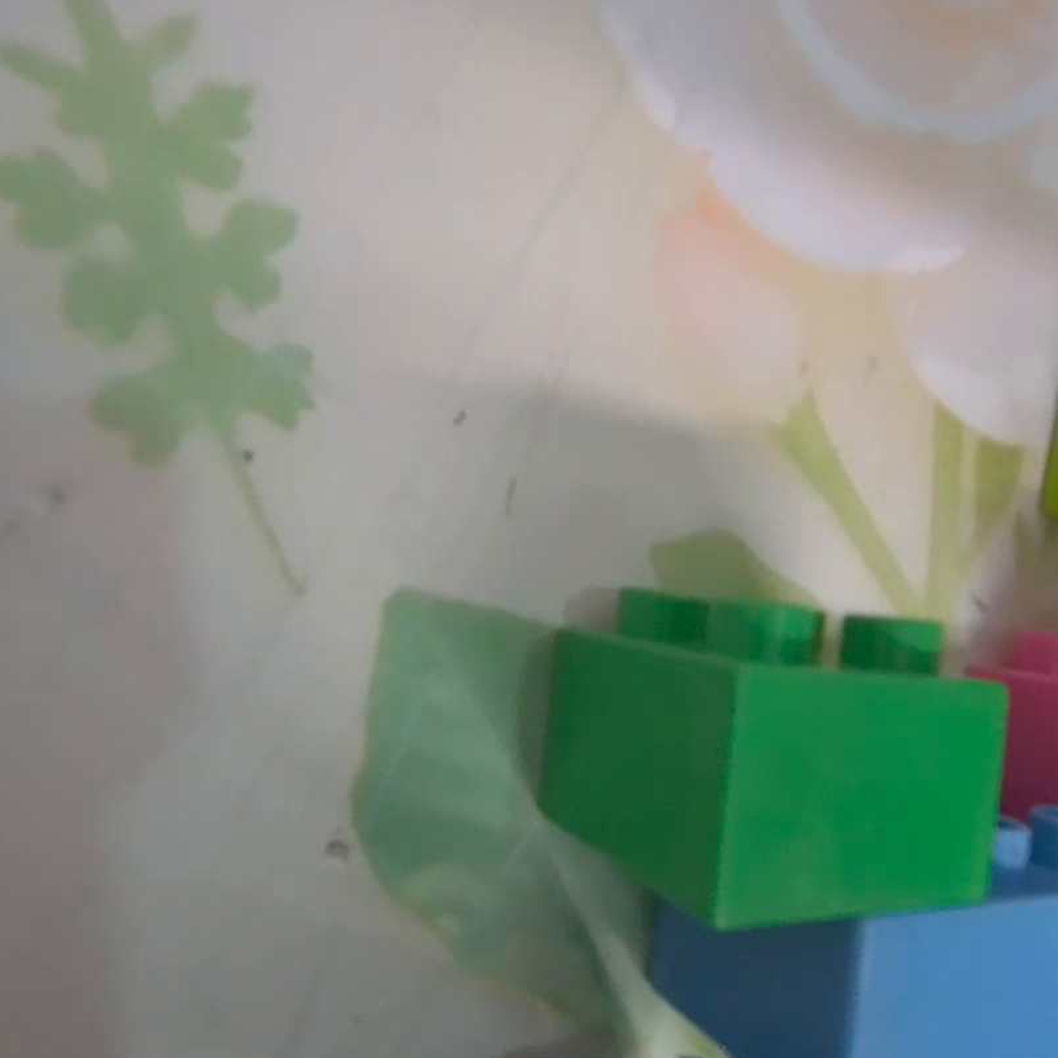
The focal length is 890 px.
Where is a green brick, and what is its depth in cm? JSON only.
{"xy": [781, 787], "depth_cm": 7.3}
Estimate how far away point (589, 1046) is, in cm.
10.1
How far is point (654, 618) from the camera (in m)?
0.09
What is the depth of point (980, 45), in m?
0.12
